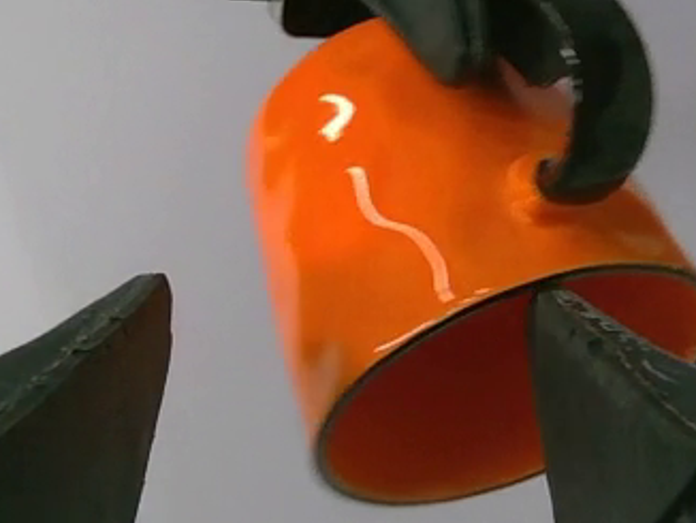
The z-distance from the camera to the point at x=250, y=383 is 55.6cm.
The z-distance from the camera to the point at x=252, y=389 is 55.5cm.
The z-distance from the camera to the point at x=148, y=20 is 59.0cm.
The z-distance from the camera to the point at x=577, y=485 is 11.7cm.
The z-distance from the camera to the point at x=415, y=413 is 18.8cm.
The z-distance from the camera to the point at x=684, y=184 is 61.2cm.
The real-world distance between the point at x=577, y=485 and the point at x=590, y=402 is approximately 1.4cm.
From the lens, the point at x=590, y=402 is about 11.0cm away.
